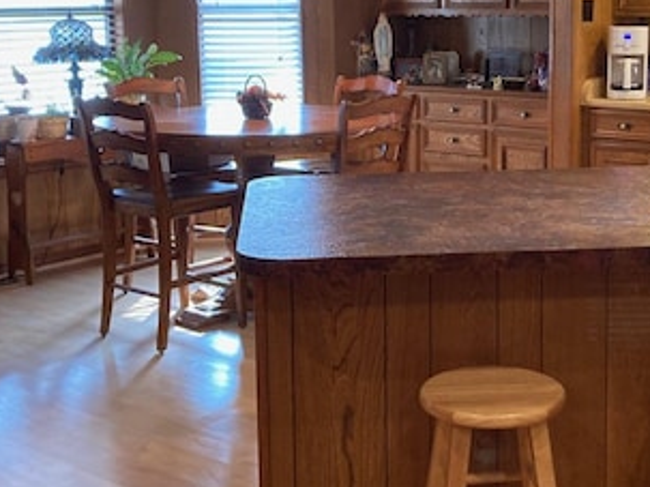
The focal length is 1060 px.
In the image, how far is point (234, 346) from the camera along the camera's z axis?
14.4ft

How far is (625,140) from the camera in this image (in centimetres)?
508

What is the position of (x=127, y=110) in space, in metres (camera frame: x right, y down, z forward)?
(-0.76, -0.52, 4.21)

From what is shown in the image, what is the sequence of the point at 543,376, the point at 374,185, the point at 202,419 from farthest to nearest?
the point at 202,419, the point at 374,185, the point at 543,376

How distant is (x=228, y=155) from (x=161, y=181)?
0.90 ft

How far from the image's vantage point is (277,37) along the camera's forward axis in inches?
237

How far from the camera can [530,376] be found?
85.8 inches

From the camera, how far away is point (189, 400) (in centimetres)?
382

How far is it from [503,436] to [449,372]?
0.83 ft

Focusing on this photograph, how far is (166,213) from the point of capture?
426cm

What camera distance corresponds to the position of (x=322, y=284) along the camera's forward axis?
7.58ft

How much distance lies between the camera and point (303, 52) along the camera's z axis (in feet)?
19.8

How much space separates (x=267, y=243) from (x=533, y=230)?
0.57 metres

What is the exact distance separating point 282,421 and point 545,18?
393 cm

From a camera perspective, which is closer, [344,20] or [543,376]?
[543,376]

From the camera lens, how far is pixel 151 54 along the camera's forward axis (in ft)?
17.9

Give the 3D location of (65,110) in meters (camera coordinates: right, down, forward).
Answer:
(-1.32, -0.69, 5.62)

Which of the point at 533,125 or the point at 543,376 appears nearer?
the point at 543,376

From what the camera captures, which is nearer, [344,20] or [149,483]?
[149,483]

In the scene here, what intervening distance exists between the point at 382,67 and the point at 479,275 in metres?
3.91

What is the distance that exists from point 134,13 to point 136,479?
3.27m

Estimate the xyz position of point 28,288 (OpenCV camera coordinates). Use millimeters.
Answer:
(-1389, 203, 5306)

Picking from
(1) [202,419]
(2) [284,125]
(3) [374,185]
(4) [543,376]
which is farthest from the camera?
(2) [284,125]
